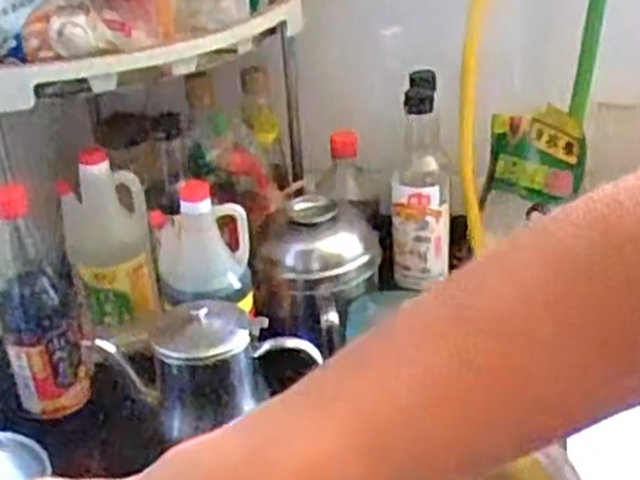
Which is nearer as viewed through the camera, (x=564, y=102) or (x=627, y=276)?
(x=627, y=276)

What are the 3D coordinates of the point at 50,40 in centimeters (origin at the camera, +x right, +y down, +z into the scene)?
(-23.8, -17.6, 76.9)

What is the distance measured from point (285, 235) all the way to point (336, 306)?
0.306 ft

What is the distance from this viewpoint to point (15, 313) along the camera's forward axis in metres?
0.798

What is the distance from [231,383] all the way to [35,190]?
0.289 metres

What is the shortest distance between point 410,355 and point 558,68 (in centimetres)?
102.2

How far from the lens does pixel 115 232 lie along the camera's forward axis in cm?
90.7

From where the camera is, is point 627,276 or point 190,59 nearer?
point 627,276

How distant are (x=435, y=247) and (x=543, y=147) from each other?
6.42 inches

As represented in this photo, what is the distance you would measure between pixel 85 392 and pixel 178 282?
138 millimetres

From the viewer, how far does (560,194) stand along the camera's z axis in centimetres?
96.1

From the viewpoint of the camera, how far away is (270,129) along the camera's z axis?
100.8 cm

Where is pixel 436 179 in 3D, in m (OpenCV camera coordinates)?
(0.126, -0.065, 0.940)

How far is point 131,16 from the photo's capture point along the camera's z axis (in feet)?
2.762

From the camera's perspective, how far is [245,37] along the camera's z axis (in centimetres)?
87.9

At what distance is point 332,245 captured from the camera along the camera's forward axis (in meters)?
0.888

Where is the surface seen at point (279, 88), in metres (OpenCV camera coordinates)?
(-0.047, -0.175, 1.012)

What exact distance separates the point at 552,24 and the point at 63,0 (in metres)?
0.649

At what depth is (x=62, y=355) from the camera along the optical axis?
823mm

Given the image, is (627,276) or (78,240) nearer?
(627,276)

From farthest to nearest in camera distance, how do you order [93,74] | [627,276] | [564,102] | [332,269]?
[564,102] → [332,269] → [93,74] → [627,276]

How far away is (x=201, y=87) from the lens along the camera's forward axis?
0.969 metres

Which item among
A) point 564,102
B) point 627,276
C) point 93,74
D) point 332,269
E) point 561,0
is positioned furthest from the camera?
point 564,102
